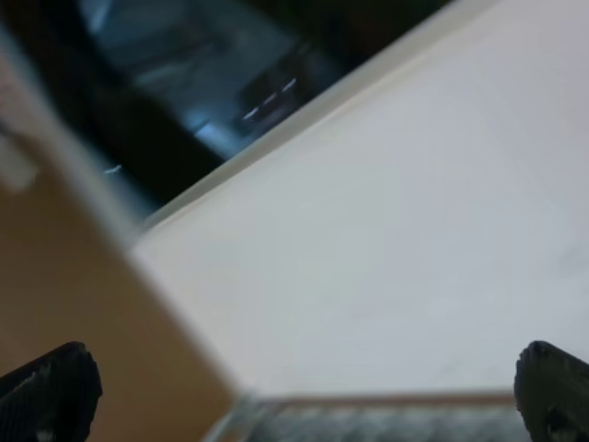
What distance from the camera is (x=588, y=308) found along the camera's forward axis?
1.248ft

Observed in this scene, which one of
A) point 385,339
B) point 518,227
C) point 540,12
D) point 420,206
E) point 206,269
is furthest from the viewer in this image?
point 206,269

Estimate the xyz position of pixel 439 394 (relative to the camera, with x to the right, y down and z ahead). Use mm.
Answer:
(175, 210, 534)

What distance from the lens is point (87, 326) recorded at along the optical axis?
2.252ft

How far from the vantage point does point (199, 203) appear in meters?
0.604

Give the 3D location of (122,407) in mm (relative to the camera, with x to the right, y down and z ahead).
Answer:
(-265, 285, 684)

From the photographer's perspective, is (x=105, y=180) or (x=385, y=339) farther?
(x=105, y=180)

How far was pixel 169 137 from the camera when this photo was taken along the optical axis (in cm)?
73.2

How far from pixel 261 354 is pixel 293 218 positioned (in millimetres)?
294

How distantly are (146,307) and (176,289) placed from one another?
57 mm

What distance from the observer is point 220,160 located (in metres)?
0.622

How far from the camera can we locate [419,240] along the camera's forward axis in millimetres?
442

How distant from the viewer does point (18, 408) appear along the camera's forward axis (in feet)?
0.243

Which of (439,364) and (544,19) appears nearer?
(544,19)

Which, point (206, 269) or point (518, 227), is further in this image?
point (206, 269)

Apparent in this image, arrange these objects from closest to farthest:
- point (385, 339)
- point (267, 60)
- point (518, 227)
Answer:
point (518, 227)
point (267, 60)
point (385, 339)

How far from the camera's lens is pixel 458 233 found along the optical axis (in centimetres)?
41.3

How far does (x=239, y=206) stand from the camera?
56.3 cm

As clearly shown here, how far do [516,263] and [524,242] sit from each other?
0.082ft

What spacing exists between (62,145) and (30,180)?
8.3 centimetres

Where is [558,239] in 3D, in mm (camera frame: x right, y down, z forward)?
(220, 15, 365)

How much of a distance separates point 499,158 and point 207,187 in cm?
36.9

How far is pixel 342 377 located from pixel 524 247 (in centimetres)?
34.0
